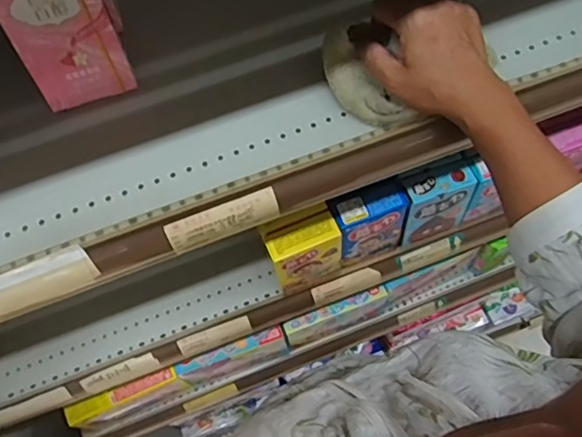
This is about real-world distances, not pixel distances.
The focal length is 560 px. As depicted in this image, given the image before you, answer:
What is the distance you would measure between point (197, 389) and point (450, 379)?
74.5 centimetres

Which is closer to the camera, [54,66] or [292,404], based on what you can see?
[292,404]

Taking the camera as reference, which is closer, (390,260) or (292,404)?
(292,404)

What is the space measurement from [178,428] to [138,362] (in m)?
0.472

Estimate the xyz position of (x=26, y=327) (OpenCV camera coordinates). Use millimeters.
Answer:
(-357, 147, 757)

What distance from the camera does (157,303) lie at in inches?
30.64

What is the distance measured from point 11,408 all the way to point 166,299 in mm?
240

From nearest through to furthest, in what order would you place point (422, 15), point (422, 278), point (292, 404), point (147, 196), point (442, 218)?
point (292, 404), point (422, 15), point (147, 196), point (442, 218), point (422, 278)

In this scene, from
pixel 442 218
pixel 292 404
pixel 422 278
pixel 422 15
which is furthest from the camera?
pixel 422 278

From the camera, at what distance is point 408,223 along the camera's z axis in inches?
28.43

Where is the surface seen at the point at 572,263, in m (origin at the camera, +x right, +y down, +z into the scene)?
(0.234, 0.038, 0.461)

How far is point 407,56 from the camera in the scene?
46.4cm

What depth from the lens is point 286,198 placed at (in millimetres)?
508

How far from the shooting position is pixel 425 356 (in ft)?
1.298

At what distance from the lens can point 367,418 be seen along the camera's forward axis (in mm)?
330

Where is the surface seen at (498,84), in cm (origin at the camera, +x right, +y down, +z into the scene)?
(17.4, -11.1, 47.3)

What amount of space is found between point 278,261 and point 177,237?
6.97 inches

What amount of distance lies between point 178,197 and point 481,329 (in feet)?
3.159

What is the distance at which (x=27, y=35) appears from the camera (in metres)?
0.487

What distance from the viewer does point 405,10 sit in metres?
0.451

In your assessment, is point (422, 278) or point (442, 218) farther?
point (422, 278)

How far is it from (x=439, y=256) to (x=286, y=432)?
1.688 ft

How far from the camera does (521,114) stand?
0.466m
